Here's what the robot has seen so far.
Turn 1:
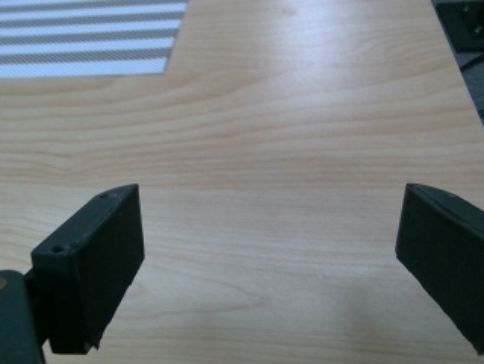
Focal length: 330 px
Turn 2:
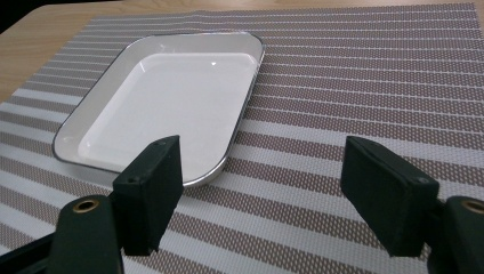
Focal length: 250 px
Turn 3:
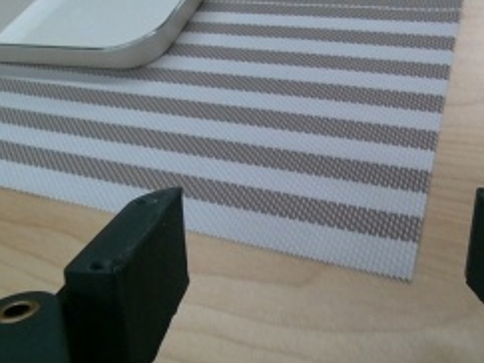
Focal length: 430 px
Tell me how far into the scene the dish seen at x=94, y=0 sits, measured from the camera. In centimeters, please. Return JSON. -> {"result_cm": 31.8}
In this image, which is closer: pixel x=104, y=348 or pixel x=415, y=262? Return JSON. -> {"result": "pixel x=104, y=348"}
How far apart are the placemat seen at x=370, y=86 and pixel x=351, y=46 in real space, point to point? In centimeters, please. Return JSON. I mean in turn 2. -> {"result_cm": 4.8}
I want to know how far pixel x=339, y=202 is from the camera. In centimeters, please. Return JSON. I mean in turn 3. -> {"result_cm": 16.8}
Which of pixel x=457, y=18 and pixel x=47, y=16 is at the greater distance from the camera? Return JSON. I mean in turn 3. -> {"result": "pixel x=47, y=16"}
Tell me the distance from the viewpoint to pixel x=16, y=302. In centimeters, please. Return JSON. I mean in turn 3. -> {"result_cm": 7.2}
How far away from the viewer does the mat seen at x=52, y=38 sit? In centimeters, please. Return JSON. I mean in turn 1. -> {"result_cm": 24.0}
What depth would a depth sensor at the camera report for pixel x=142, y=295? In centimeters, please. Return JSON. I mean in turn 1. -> {"result_cm": 13.1}
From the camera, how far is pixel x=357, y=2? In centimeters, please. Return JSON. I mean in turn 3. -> {"result_cm": 24.9}
